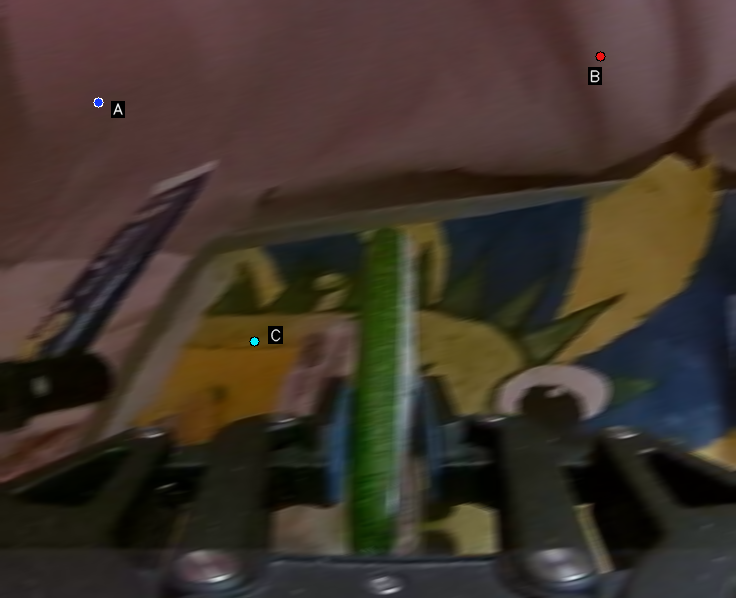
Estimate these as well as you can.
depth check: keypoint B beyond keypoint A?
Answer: Nope.
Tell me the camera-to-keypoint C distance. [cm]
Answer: 37.8
